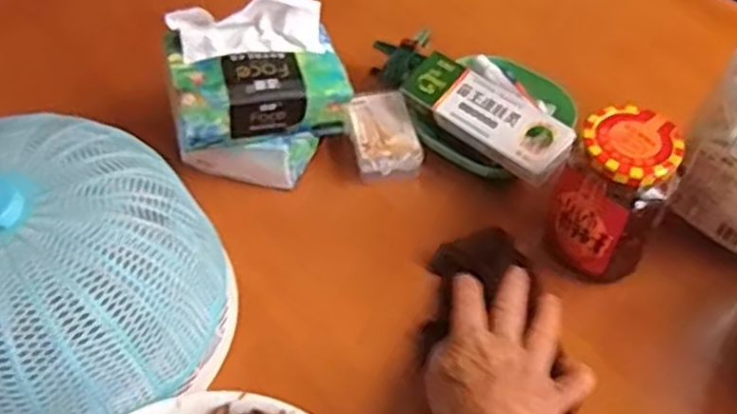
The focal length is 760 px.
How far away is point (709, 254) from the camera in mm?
573

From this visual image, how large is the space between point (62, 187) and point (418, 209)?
27.2cm

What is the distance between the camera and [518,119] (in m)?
0.594

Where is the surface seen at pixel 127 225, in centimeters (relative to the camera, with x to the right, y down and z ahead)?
(-15.4, 1.2, 48.7)

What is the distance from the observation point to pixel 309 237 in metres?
0.597

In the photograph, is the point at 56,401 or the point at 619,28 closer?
the point at 56,401

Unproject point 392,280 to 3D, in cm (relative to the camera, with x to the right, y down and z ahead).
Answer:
(1.8, 5.5, 57.2)

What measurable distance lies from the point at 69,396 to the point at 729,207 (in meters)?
0.467

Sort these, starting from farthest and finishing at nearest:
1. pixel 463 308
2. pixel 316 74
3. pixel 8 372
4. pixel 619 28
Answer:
pixel 619 28, pixel 316 74, pixel 463 308, pixel 8 372

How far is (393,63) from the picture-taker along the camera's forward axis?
675mm

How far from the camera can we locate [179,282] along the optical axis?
495 millimetres

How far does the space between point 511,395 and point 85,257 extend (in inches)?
10.69

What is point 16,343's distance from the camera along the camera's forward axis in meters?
0.451

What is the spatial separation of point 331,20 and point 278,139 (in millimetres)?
263

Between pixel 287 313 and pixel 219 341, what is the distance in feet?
0.176

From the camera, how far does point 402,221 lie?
608 millimetres

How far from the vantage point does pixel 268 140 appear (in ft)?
1.940

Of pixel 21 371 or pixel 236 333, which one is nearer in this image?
pixel 21 371

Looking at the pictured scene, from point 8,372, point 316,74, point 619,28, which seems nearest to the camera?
point 8,372

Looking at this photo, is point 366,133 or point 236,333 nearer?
point 236,333

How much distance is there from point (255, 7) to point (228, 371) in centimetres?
28.1

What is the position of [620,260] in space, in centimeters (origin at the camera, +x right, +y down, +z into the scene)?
(17.9, 3.8, 54.0)

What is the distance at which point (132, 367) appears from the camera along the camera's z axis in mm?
472
